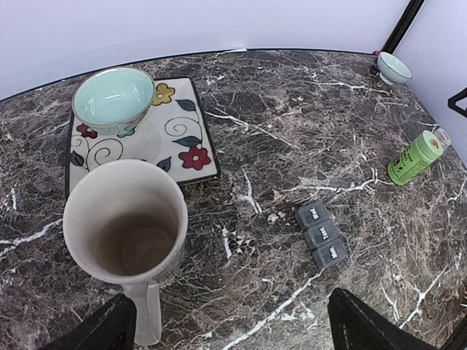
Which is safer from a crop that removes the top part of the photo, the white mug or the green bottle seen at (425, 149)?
The white mug
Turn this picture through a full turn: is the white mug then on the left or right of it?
Left
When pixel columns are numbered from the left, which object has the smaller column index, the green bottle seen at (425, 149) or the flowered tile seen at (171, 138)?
The flowered tile
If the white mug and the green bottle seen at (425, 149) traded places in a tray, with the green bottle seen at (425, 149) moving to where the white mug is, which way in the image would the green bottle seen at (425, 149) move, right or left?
Left
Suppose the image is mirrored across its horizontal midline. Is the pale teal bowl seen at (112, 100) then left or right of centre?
Left
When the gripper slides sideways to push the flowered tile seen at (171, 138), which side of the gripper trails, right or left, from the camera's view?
Right
